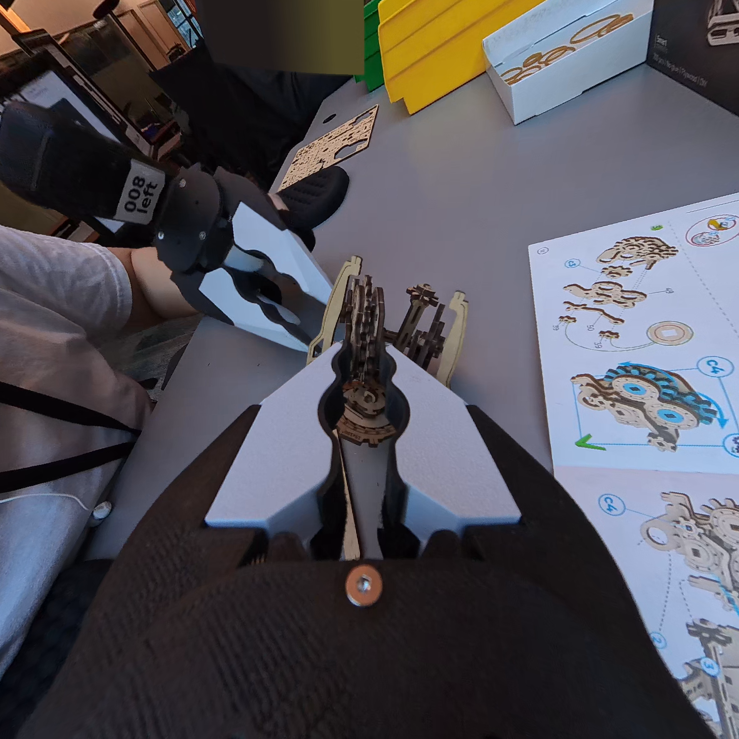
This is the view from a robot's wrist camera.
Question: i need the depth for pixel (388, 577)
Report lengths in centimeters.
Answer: Approximately 5.1 cm.

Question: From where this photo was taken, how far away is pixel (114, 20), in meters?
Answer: Its depth is about 4.365 m.

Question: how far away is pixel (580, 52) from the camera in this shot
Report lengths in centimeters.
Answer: 26.1 cm.

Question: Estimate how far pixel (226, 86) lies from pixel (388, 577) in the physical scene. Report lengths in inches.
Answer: Approximately 57.4 in.

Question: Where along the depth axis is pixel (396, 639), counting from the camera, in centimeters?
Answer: 4.4 cm or so.

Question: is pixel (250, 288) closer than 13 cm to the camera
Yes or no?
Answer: no

